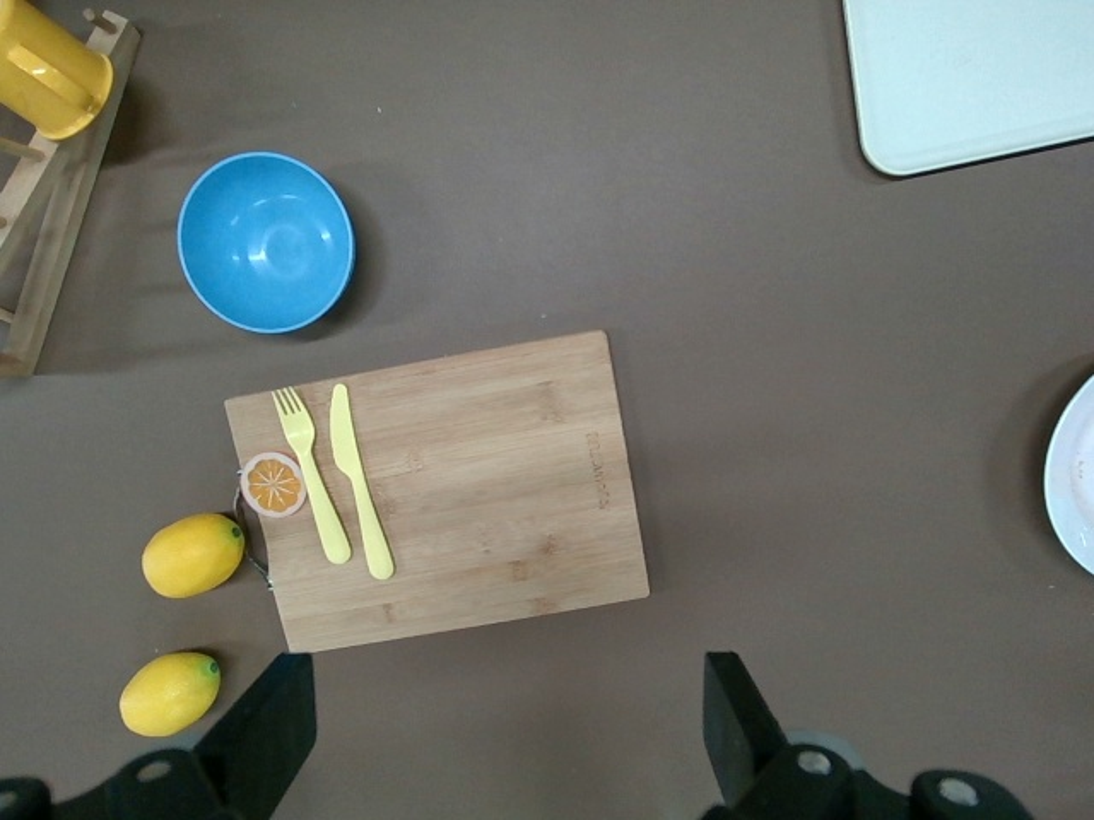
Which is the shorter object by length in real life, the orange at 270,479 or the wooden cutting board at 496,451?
the orange
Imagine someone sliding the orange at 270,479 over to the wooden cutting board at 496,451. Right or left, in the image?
right
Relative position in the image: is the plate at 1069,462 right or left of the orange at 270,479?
right
